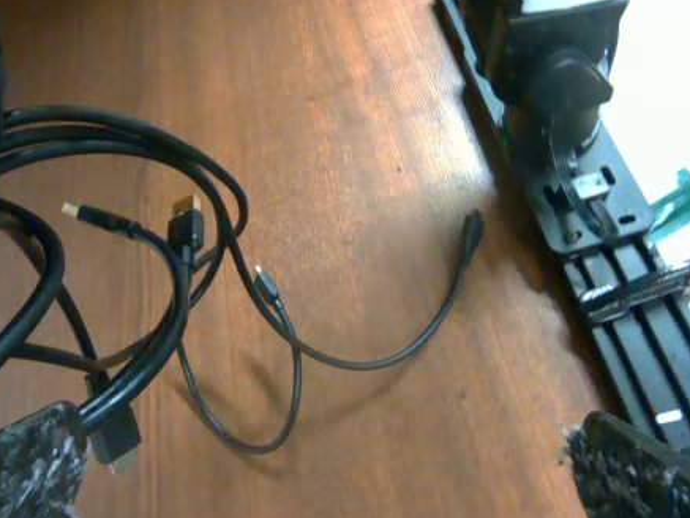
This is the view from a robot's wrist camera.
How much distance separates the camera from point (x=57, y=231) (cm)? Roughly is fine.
about 51 centimetres

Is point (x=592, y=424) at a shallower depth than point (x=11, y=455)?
no

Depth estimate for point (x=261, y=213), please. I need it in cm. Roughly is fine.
about 45 centimetres

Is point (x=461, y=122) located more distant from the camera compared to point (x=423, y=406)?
yes

